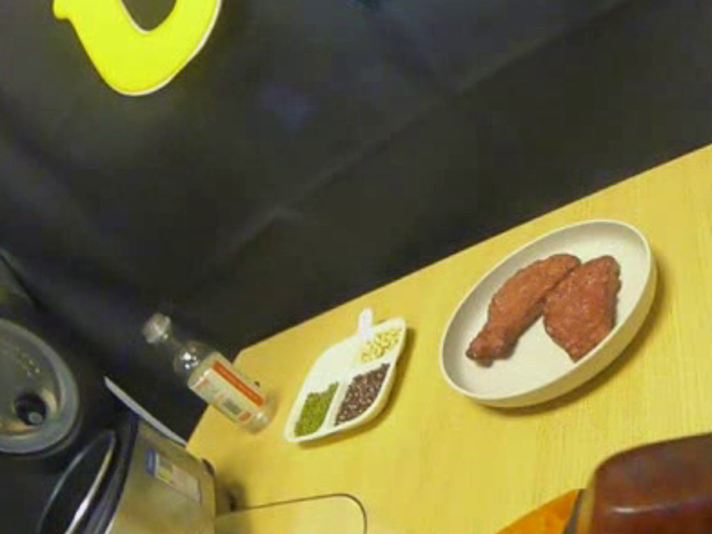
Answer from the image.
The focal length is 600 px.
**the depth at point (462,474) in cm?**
The camera is separated from point (462,474) by 40.8 centimeters.

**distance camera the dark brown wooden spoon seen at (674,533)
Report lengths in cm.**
From the lens, the dark brown wooden spoon seen at (674,533) is about 6.2 centimeters away.

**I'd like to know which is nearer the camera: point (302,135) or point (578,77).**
Between point (302,135) and point (578,77), the lens is nearest to point (578,77).

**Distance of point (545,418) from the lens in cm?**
From the lens, point (545,418) is about 38.7 centimeters away.

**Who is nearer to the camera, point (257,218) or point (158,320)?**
Comparing point (257,218) with point (158,320), the nearer to the camera is point (158,320).

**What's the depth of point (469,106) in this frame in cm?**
In this image, the depth of point (469,106) is roughly 71.7 centimeters.

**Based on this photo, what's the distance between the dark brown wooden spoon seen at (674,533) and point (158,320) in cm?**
From the dark brown wooden spoon seen at (674,533) to point (158,320) it is 71.7 centimeters.

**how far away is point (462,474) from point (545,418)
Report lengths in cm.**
Point (462,474) lies at a distance from point (545,418) of about 8.2 centimeters.

